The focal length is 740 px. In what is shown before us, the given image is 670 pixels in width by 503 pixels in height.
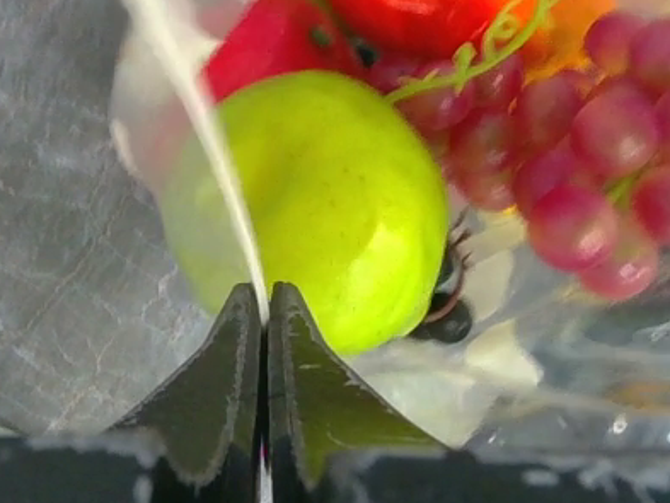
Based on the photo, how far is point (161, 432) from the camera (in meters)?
0.077

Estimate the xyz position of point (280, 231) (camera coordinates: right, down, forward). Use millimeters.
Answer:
(-13, -5, 168)

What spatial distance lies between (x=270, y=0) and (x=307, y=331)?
5.10 inches

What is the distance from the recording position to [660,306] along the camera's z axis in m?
0.342

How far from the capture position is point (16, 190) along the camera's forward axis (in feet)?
0.887

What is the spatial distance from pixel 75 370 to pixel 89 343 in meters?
0.012

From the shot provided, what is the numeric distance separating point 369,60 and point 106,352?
0.159 metres

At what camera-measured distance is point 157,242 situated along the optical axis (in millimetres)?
294

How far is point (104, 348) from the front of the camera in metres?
0.290

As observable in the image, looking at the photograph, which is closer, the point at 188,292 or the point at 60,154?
the point at 60,154

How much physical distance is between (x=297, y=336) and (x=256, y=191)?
69 mm

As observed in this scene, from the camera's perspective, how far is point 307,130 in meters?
0.174

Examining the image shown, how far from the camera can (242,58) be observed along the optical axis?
0.673 feet

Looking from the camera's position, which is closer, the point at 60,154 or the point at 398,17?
the point at 398,17

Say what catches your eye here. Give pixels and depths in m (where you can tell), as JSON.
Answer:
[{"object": "green apple", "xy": [326, 205], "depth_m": 0.168}, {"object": "white zipper strip", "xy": [198, 111]}]

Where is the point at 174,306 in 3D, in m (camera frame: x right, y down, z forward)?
(-0.066, 0.022, 0.299)

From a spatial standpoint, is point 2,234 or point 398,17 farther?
point 2,234

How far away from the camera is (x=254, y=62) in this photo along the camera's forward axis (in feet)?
0.670
